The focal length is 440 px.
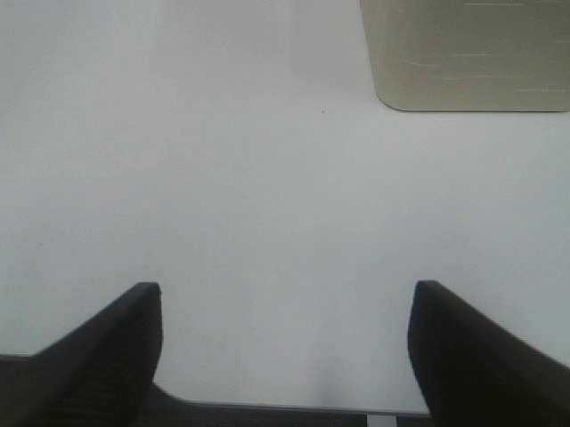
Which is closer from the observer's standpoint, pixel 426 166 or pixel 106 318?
pixel 106 318

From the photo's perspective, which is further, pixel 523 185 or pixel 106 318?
pixel 523 185

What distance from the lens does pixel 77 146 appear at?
0.42 metres

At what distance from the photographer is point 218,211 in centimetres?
38.0

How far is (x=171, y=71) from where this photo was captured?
48.1cm

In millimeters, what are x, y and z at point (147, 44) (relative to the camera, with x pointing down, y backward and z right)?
(-173, -506, -155)

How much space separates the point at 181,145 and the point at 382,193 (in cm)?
19.2

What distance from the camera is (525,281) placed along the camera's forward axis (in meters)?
0.35

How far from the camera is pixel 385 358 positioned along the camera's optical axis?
313mm

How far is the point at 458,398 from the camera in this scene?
0.09 m

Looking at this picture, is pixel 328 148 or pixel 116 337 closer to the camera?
pixel 116 337

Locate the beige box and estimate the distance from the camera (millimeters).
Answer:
(463, 53), 386 millimeters

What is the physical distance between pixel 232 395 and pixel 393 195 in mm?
210

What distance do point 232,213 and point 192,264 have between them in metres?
0.06

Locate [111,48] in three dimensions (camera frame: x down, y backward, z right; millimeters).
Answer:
(-167, -501, -193)

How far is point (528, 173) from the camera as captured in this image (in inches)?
16.10

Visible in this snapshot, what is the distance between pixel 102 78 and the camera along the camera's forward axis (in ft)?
1.55

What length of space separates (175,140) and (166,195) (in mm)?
63
